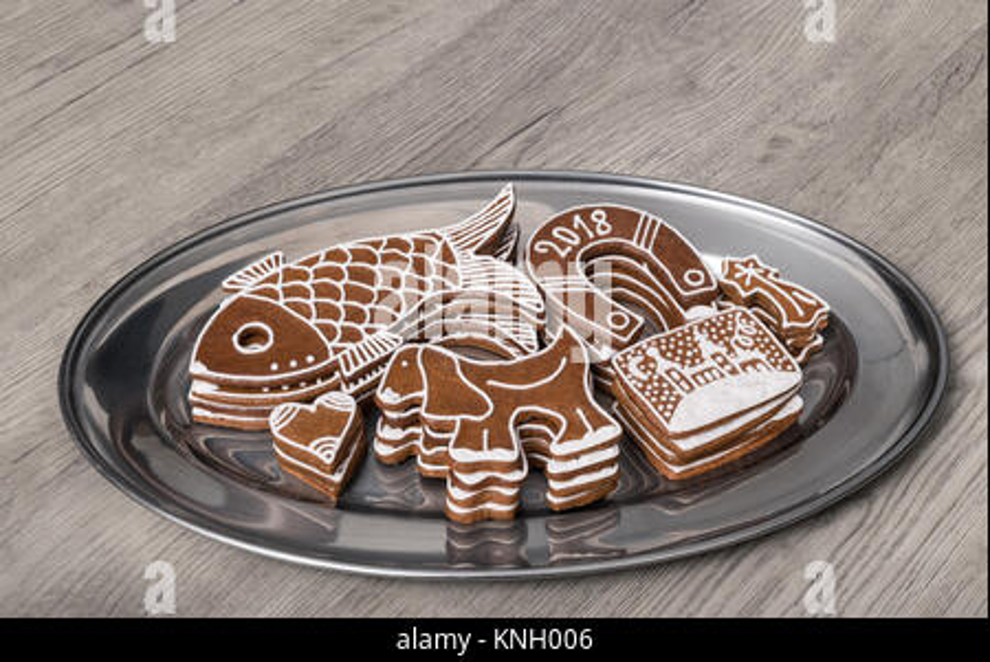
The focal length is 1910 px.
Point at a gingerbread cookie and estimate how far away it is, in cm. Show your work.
Pixel: (357, 315)
Edge pixels: (190, 372), (511, 267)
Size in the image = √((511 − 190)² + (372 − 267)²) = 338 px
True size ≈ 14.0 cm
Depth = focal length × true size / size in the image = 1910 × 14.0 / 338 = 79.1 cm
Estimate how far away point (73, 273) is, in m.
0.88
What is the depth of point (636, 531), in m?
0.71
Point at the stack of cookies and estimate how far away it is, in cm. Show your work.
Pixel: (707, 392)
Edge pixels: (621, 418), (797, 363)
Size in the image = √((797 − 621)² + (418 − 363)²) = 184 px
True size ≈ 7.2 cm
Depth = focal length × true size / size in the image = 1910 × 7.2 / 184 = 74.7 cm
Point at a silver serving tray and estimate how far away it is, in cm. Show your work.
Pixel: (397, 502)
Edge pixels: (67, 410), (944, 383)
Size in the image = √((944 − 67)² + (410 − 383)²) = 877 px
True size ≈ 35.0 cm
Depth = focal length × true size / size in the image = 1910 × 35.0 / 877 = 76.2 cm
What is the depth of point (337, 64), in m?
1.03
